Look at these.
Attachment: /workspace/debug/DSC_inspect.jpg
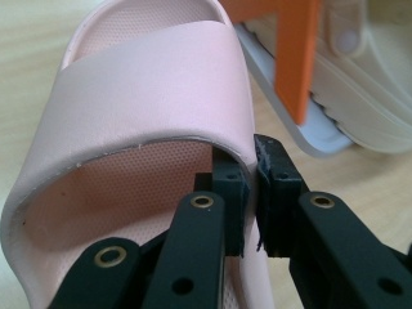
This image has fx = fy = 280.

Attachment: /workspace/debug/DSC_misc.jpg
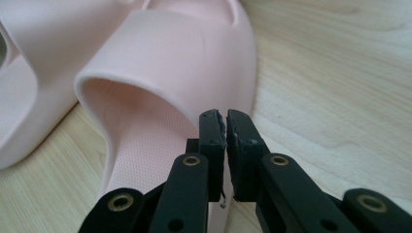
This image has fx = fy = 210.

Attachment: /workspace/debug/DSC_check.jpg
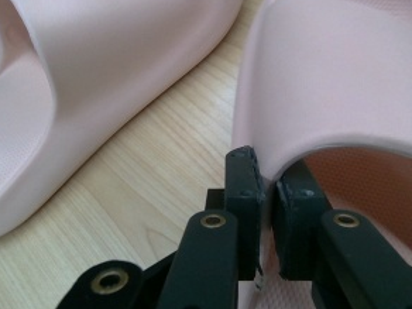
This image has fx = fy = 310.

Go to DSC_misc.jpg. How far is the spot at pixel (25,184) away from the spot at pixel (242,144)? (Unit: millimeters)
approx 234 millimeters
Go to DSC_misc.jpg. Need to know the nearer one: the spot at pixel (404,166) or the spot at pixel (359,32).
The spot at pixel (404,166) is nearer the lens.
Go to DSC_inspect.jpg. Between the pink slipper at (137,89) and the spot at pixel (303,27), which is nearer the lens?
Going with the pink slipper at (137,89).
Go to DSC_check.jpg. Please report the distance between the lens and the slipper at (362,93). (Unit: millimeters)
86 millimeters or so.
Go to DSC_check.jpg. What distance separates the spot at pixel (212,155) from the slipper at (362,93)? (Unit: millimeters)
Straight line: 107 millimeters.
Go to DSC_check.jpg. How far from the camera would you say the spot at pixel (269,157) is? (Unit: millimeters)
Around 88 millimeters.
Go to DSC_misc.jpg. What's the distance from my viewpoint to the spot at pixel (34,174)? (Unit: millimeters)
Somewhere near 204 millimeters.
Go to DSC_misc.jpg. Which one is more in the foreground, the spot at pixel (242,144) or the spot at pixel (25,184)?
The spot at pixel (242,144) is nearer the lens.
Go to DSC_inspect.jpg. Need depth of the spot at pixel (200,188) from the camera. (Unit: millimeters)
Its depth is about 86 millimeters.
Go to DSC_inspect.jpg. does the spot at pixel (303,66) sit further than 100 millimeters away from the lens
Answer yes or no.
yes
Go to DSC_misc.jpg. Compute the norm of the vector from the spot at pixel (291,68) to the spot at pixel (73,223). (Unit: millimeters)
About 222 millimeters apart.
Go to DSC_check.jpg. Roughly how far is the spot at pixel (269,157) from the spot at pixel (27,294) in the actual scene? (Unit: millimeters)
roughly 179 millimeters
